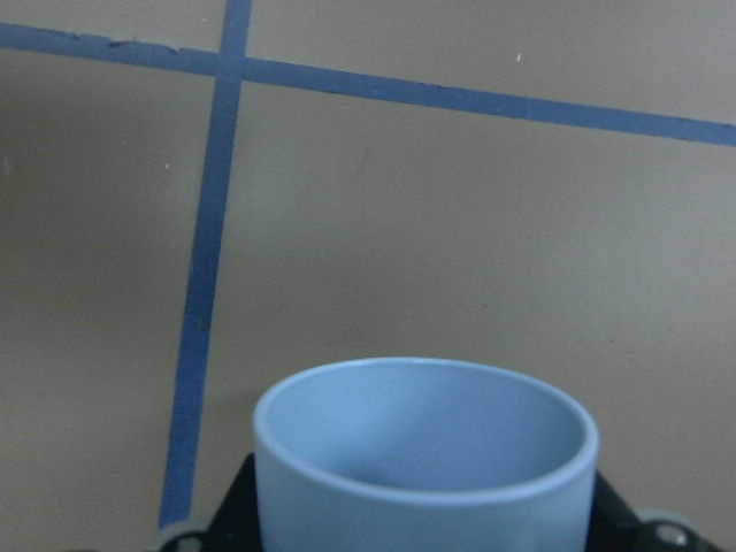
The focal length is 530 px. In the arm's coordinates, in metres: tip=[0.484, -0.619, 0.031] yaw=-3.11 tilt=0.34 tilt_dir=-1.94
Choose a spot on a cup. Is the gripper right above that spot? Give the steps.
Cup: at (386, 454)
Spot straight below the gripper: (410, 470)
Gap right in the image: about -0.007 m
Gap up in the image: about 0.005 m
Image right, in the arm's axes = (cos(yaw), sin(yaw)) = (cos(-3.11), sin(-3.11)) = (-1.000, -0.032)
Image up, in the arm's axes = (-sin(yaw), cos(yaw)) = (0.032, -1.000)
Move = gap right * image right + gap up * image up = -0.007 * (-1.000, -0.032) + 0.005 * (0.032, -1.000) = (0.007, -0.005) m
Target = tip + move = (0.484, -0.619) + (0.007, -0.005) = (0.491, -0.624) m
Distance to move = sqrt(0.007^2 + (-0.005)^2) = 0.009 m
Lined up (within 0.02 m)? 0.009 < 0.02, so yes
